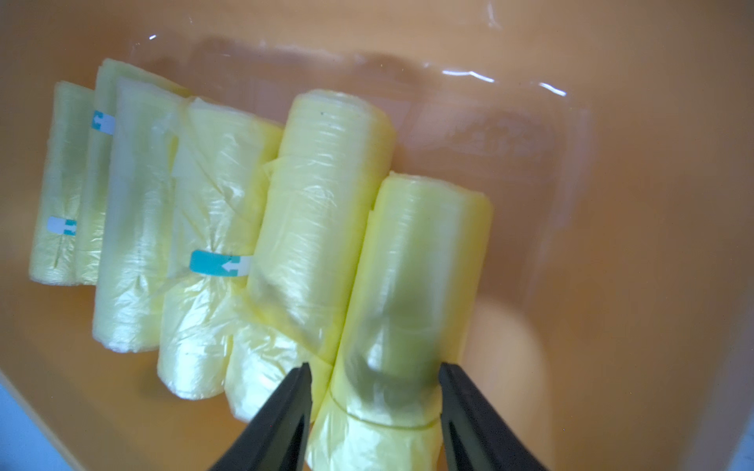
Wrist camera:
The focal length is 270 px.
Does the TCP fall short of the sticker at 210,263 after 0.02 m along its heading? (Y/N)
Y.
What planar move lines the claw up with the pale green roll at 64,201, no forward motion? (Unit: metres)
Left: 0.205 m / up: 0.026 m.
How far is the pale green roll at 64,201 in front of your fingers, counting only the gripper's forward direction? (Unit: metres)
0.099 m.
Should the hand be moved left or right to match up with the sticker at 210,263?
Left.
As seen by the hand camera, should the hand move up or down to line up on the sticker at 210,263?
Up.
